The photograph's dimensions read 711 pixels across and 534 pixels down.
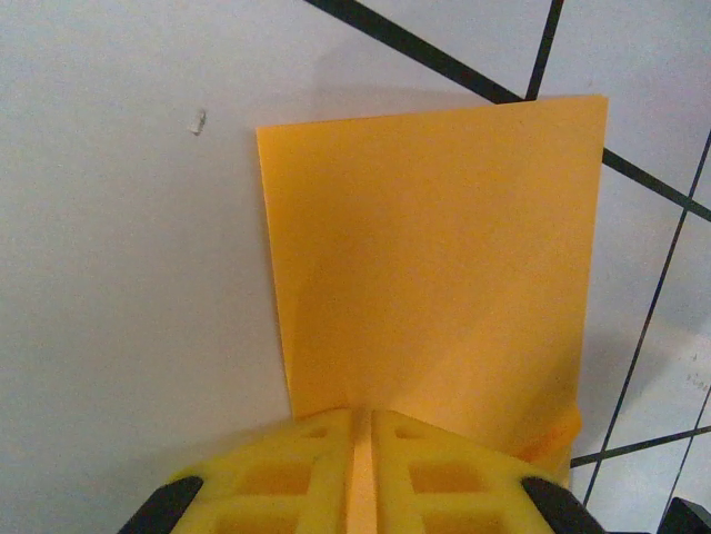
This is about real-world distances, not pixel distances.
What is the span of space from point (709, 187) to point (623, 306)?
2.40 inches

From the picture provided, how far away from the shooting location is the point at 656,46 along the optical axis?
12.2cm

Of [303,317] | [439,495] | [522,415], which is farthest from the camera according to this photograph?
[522,415]

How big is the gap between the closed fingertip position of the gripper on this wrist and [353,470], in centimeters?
1.0

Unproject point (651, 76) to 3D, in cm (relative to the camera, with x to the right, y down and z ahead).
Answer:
(8.5, -5.5, 12.4)

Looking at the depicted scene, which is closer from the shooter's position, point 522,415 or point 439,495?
point 439,495

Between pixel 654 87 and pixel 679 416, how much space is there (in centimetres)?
16.3

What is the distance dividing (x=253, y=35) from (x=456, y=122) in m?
0.043

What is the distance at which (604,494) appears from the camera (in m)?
0.182

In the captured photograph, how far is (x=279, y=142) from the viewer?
7.0cm

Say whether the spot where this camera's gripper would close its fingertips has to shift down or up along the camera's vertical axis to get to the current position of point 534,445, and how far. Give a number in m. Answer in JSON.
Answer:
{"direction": "down", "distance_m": 0.021}

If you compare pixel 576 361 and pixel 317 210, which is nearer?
pixel 317 210

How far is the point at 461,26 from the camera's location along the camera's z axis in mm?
84

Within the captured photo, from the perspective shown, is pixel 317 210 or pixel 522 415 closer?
pixel 317 210

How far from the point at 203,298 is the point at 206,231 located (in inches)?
0.42

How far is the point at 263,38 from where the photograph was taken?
65 mm

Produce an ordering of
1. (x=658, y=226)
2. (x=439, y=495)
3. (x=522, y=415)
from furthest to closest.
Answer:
(x=658, y=226), (x=522, y=415), (x=439, y=495)

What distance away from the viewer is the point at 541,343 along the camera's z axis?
125mm

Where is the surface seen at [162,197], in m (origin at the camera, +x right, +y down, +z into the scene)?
(-0.028, -0.010, 0.063)

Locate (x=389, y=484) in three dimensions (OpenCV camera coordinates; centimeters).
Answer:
(0.5, 3.1, 6.3)

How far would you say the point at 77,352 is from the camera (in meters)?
0.062

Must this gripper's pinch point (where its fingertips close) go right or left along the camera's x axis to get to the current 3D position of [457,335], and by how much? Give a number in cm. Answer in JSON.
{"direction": "right", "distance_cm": 2.3}

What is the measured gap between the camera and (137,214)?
0.203 feet

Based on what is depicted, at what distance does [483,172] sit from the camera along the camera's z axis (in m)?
0.096

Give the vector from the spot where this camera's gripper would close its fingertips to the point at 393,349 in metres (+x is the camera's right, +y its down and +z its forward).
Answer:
(0.007, -0.017, 0.000)

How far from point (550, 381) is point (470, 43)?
98 mm

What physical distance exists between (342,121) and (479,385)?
7.5cm
